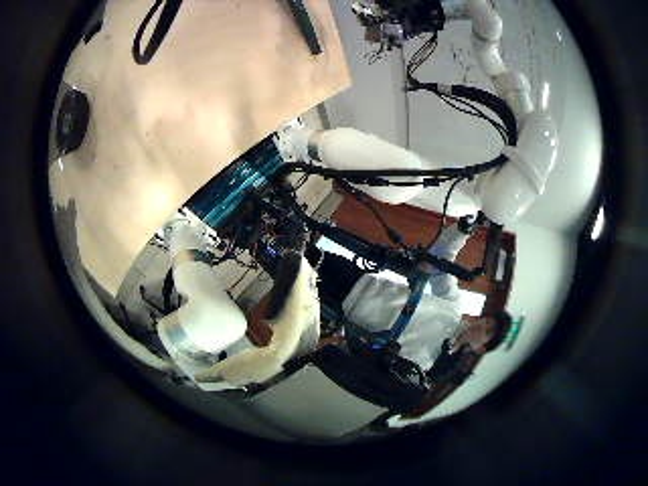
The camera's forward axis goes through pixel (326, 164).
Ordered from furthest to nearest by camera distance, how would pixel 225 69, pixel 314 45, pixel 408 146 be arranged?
pixel 408 146 > pixel 314 45 > pixel 225 69

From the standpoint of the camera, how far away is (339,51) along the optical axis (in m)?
0.560

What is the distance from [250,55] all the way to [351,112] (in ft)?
3.600

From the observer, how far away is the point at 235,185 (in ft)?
1.348

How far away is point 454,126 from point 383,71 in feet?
2.027

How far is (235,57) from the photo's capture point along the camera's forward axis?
0.951 feet

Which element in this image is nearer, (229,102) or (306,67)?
(229,102)

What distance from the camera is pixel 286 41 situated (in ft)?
1.237

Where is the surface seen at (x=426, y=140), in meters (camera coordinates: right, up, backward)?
(0.763, 0.179, -1.034)

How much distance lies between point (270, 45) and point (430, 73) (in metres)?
0.917

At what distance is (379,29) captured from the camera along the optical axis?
248mm

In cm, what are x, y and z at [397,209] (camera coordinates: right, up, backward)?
(74.2, -47.0, -146.4)

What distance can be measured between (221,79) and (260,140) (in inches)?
7.31

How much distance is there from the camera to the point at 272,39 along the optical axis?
1.127 ft

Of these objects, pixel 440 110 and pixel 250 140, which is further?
pixel 440 110

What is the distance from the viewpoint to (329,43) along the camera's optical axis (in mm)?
507

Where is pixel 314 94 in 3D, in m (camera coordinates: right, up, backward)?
(-0.040, 0.248, -0.514)

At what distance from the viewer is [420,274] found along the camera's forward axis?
0.456 meters

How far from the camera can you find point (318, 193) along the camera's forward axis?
1.743 m

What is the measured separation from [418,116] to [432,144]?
251 millimetres

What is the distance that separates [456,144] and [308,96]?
1.074 meters

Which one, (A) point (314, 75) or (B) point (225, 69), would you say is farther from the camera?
(A) point (314, 75)

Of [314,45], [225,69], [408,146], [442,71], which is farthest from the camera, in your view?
[408,146]
